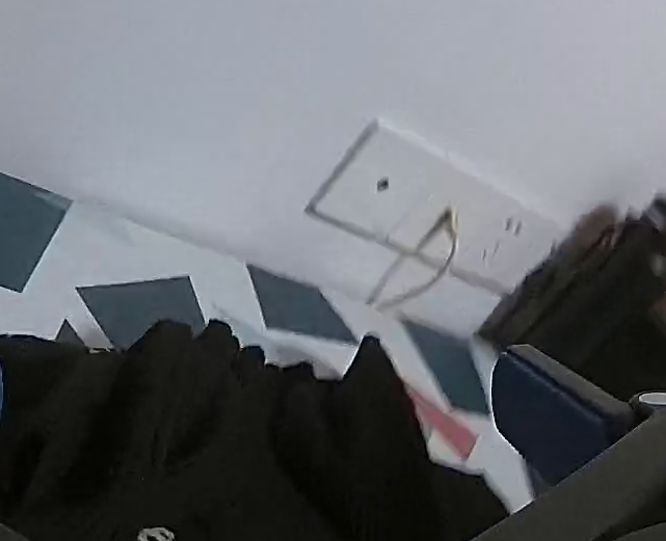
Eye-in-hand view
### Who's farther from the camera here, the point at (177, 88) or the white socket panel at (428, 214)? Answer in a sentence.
As for the point at (177, 88) and the white socket panel at (428, 214), the farther away is the white socket panel at (428, 214).

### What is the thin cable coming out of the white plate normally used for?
It is normally used to carry a signal or power to a device.

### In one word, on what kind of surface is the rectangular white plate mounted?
Wall

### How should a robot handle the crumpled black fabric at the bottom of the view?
Pinch a raised fold and lift gently.

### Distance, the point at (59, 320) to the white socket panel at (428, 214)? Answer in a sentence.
The distance separating the point at (59, 320) and the white socket panel at (428, 214) is roughly 14.4 inches.

